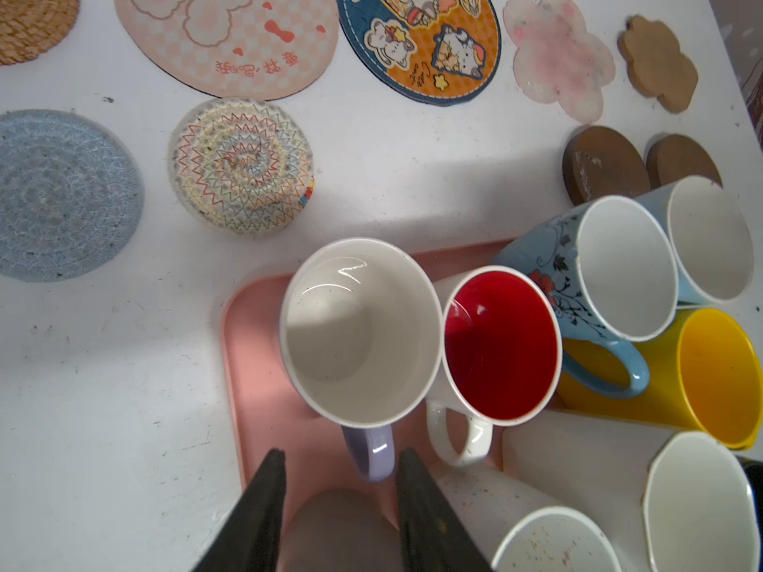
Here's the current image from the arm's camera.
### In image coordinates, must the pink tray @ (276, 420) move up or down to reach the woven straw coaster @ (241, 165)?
up

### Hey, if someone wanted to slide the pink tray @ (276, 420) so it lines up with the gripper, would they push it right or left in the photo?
right

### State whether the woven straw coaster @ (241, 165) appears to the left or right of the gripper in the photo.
left

